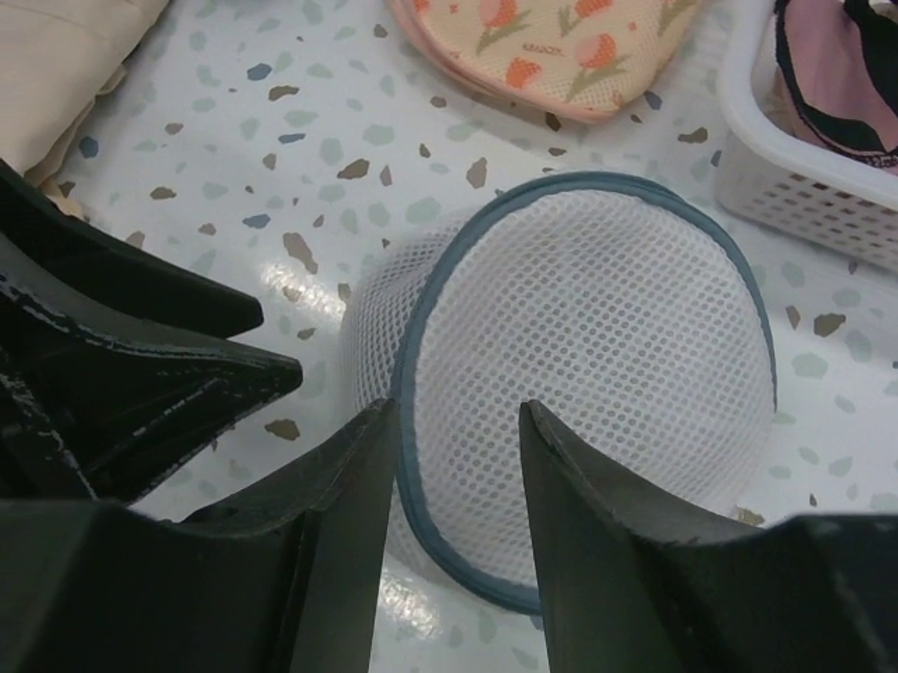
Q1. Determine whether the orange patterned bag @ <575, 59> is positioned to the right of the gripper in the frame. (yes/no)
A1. Yes.

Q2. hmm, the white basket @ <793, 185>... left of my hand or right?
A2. right

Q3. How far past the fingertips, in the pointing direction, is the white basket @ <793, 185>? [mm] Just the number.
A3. 137

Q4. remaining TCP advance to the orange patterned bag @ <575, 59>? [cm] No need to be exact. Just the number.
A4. 24

